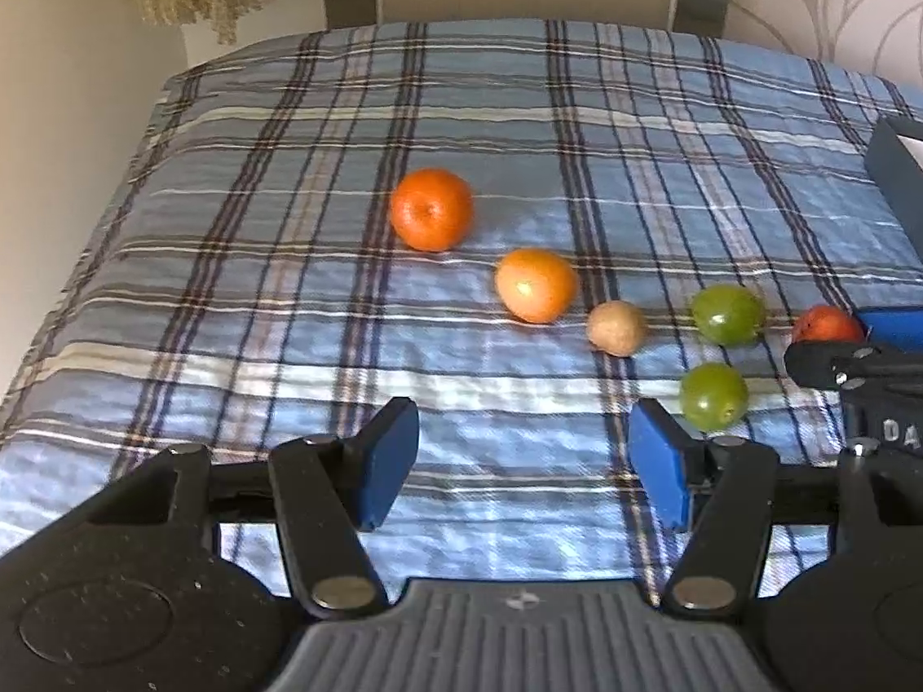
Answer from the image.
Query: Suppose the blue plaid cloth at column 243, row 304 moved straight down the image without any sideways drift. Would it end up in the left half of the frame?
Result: Yes
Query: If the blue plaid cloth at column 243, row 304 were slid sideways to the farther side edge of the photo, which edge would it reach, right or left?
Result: Right
